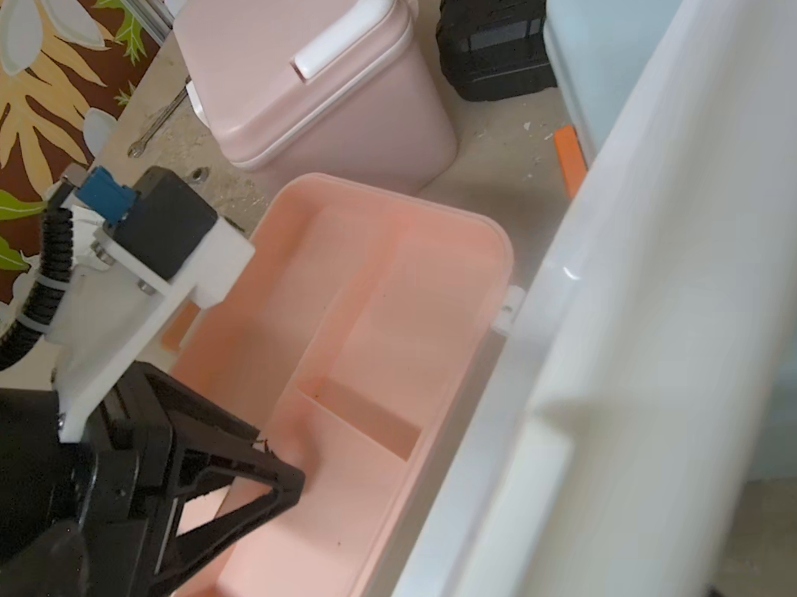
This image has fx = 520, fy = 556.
Seen from the gripper's frame, the fingertips reach the lid at (268, 31) by moving five centimetres left, six centimetres up and thirty-four centimetres forward.
